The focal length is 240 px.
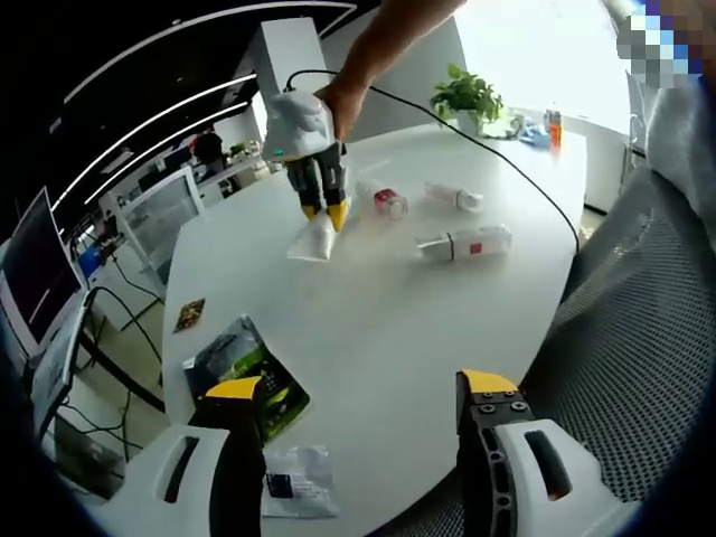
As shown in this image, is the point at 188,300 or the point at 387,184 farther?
the point at 387,184

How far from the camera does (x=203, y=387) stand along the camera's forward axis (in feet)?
0.63

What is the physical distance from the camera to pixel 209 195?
73.51 inches

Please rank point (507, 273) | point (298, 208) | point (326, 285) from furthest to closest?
1. point (298, 208)
2. point (326, 285)
3. point (507, 273)

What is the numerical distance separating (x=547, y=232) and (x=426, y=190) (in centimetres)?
22.6

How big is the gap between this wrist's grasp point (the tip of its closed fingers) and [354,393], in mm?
71

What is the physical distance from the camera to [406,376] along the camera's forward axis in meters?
0.18

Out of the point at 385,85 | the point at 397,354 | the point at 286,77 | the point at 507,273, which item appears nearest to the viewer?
the point at 397,354

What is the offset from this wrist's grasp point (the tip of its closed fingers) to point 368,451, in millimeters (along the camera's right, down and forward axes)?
(7, 81, 9)

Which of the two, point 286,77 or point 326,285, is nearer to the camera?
point 326,285

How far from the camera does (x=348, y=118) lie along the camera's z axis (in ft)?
0.81

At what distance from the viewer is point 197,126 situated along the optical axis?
3722 mm

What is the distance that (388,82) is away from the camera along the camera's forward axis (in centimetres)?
232.1

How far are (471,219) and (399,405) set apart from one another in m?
0.29

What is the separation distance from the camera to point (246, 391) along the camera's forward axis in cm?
8.4

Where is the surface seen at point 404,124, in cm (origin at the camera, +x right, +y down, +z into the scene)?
(53.0, -182.2, 259.3)

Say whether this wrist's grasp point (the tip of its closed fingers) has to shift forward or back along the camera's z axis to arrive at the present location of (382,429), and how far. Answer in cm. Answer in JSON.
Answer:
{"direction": "forward", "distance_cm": 2.1}

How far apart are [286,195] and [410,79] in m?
2.63

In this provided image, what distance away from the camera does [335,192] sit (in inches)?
11.52

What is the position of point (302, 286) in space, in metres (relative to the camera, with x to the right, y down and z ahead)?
(-0.077, 0.024, 0.296)

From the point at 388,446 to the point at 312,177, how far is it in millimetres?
306

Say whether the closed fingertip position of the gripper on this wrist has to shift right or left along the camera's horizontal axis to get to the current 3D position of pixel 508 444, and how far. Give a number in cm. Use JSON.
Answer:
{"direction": "right", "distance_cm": 4.6}

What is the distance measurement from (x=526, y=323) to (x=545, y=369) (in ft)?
0.17

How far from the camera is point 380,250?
32.1 centimetres

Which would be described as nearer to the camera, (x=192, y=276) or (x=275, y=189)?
(x=192, y=276)

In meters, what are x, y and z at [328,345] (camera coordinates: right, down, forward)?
(-0.033, 0.074, 0.218)

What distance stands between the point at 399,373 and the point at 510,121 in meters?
1.34
